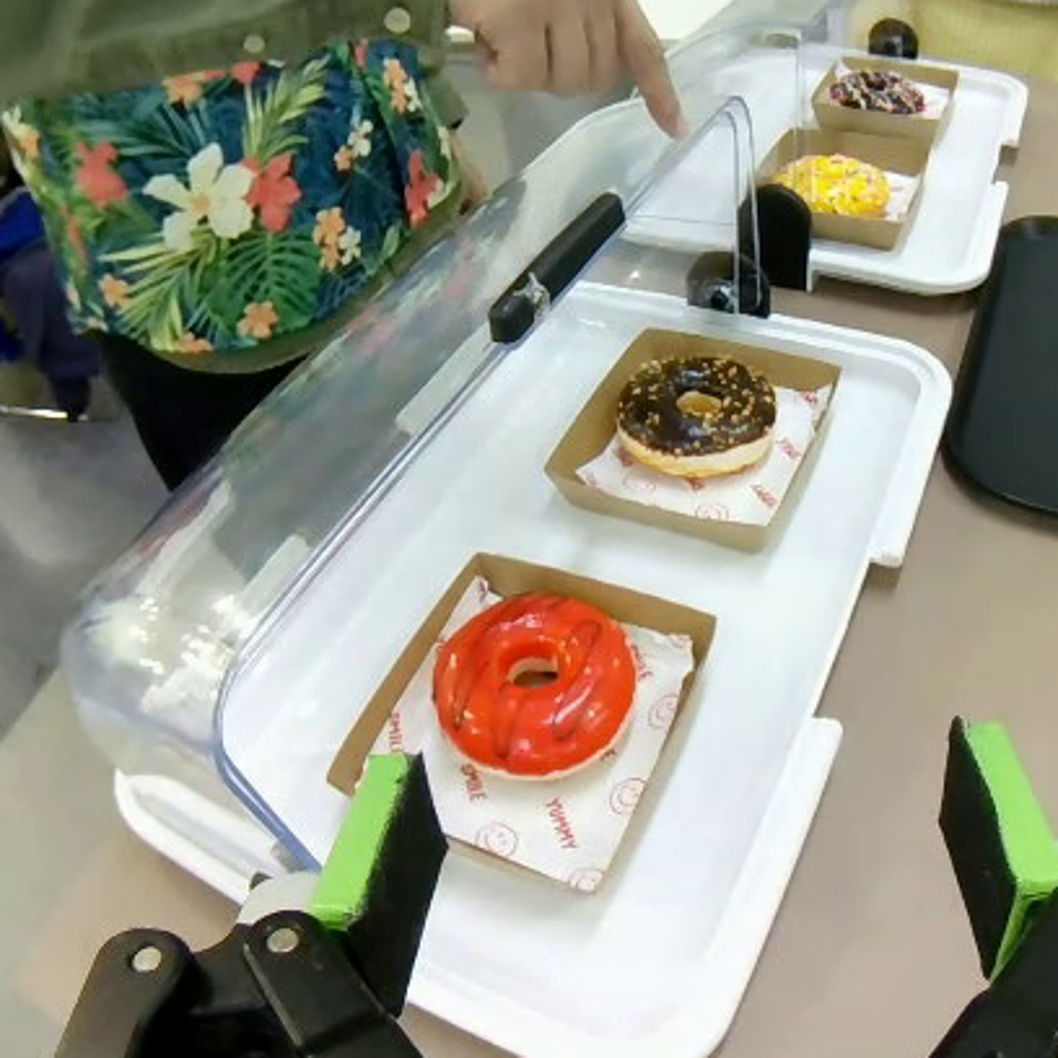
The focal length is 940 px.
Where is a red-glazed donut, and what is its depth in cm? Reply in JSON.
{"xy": [532, 678], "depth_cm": 43.5}
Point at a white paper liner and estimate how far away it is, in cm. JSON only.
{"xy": [561, 828], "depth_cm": 39.2}
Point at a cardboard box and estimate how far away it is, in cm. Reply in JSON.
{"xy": [592, 431], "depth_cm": 54.6}
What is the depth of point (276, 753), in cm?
43.1
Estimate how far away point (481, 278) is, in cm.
38.7
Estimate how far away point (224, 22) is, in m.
0.373
